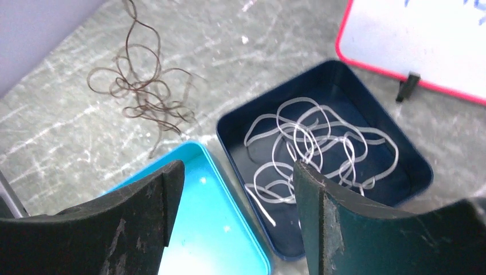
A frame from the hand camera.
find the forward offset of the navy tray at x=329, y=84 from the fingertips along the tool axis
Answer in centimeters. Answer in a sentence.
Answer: The approach-axis offset between the TCP and the navy tray at x=329, y=84 is 21 centimeters.
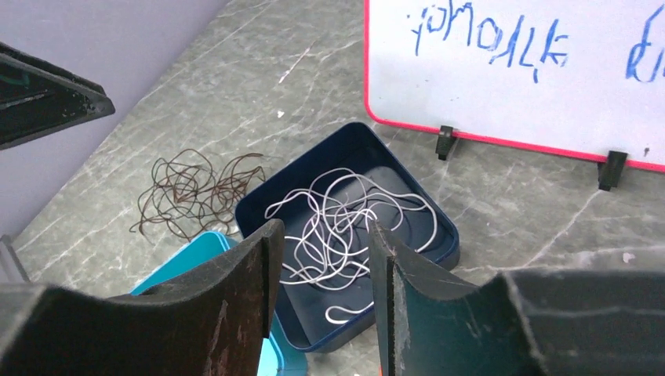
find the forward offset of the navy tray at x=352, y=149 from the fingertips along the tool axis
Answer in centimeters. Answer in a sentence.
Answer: The approach-axis offset between the TCP and the navy tray at x=352, y=149 is 23 centimeters.
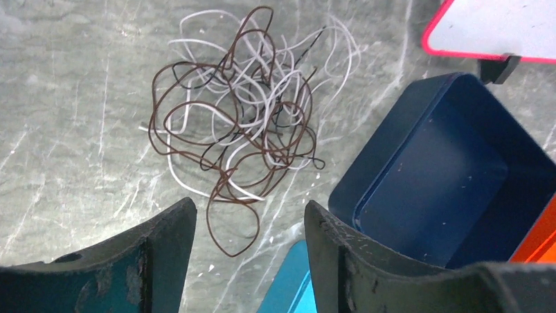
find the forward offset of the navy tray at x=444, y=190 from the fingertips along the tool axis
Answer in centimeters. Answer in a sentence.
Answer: The approach-axis offset between the TCP and the navy tray at x=444, y=190 is 12 centimeters.
